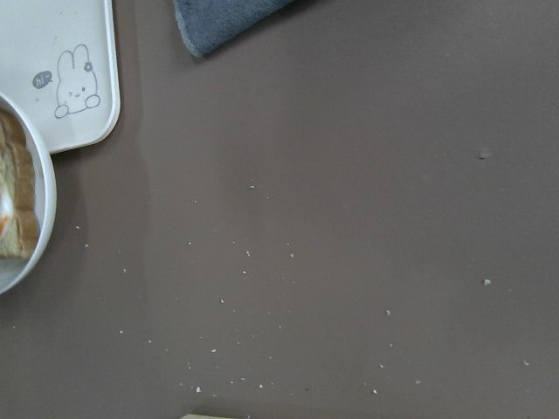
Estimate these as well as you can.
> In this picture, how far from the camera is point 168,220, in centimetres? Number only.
34.1
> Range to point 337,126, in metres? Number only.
0.283
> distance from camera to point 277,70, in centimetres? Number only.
30.2
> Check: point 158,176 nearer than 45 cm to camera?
Yes.
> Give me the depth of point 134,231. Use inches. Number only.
14.0
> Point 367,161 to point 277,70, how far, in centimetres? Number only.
9.8
